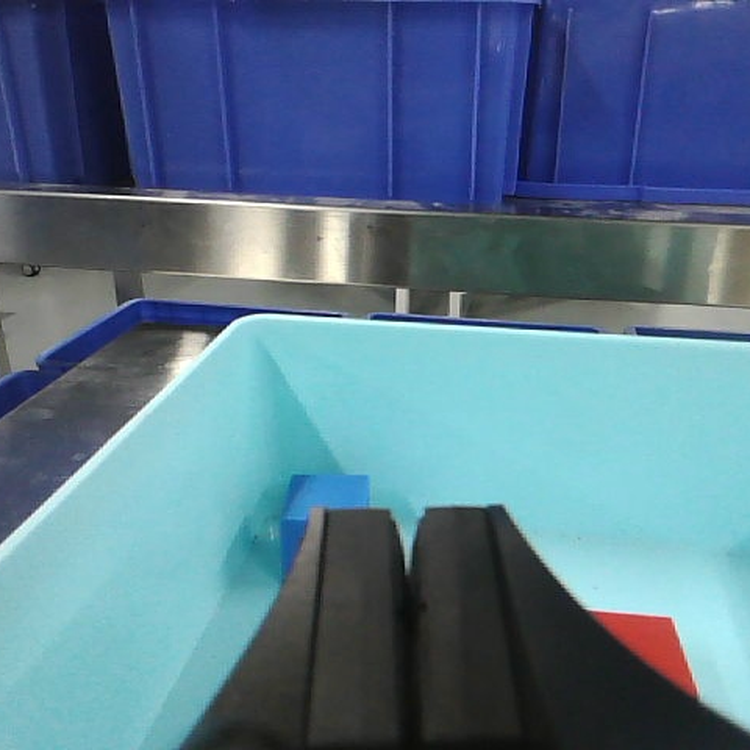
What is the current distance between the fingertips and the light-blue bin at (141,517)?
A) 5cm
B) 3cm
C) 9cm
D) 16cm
D) 16cm
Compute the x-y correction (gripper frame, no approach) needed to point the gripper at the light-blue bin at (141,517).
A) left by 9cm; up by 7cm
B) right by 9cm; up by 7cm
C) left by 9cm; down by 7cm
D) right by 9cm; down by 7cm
C) left by 9cm; down by 7cm
